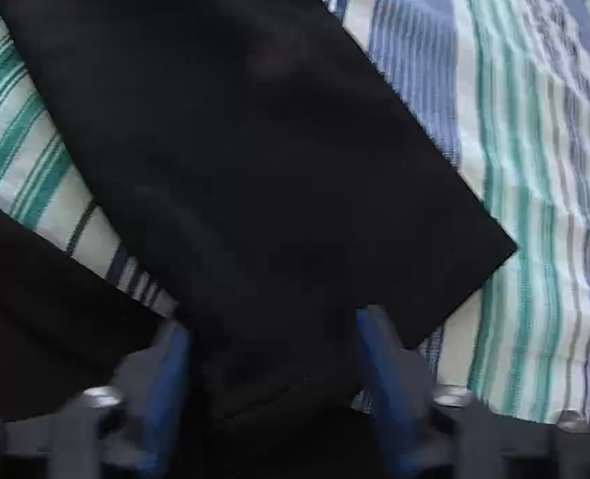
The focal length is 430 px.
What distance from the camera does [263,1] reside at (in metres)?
0.153

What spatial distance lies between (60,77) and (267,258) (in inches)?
3.67

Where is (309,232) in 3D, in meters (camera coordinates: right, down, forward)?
(0.004, -0.002, 0.132)

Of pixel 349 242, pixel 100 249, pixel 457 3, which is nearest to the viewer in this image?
pixel 100 249

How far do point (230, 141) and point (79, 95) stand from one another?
0.177ft

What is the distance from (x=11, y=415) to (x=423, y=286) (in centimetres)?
12.8

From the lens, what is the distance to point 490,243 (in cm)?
14.9

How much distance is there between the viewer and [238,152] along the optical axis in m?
0.133

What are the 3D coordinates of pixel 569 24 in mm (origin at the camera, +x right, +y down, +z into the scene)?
(243, -180, 277)

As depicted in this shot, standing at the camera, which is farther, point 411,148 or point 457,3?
point 457,3

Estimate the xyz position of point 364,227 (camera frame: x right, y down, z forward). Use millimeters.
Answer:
(23, -4, 138)

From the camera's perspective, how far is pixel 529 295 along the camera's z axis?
0.512 feet

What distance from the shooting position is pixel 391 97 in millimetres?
158

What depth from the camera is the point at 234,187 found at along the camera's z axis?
0.129 meters

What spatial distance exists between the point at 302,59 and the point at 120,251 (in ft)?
0.308

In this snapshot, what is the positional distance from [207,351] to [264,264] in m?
0.031

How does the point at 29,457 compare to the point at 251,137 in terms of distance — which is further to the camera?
the point at 251,137

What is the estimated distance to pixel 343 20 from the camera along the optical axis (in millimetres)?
181

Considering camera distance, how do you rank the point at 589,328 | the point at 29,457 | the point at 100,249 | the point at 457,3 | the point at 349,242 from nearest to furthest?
1. the point at 29,457
2. the point at 100,249
3. the point at 349,242
4. the point at 589,328
5. the point at 457,3

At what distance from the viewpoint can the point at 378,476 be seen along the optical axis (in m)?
0.113

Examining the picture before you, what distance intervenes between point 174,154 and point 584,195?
20.8 cm

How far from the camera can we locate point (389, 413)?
0.078 m

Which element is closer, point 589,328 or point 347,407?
point 347,407
